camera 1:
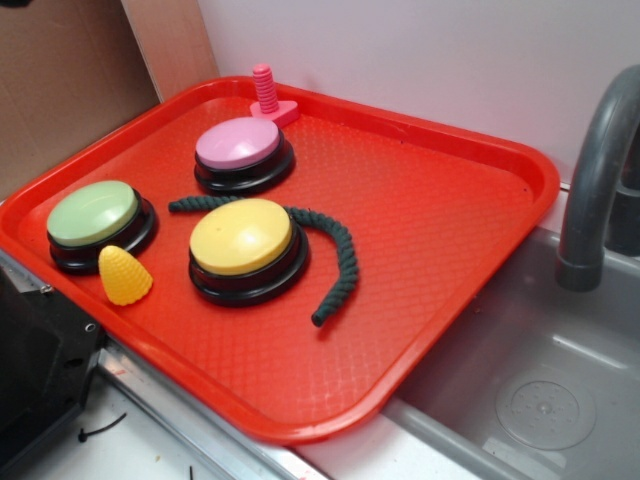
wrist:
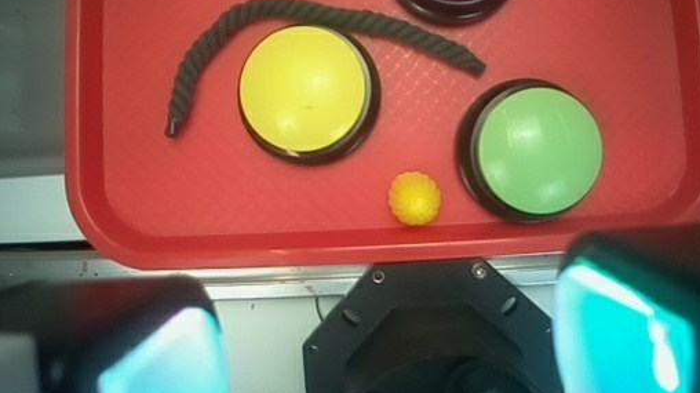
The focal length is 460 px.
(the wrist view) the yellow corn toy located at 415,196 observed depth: 0.260 m
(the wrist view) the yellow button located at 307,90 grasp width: 0.072 m
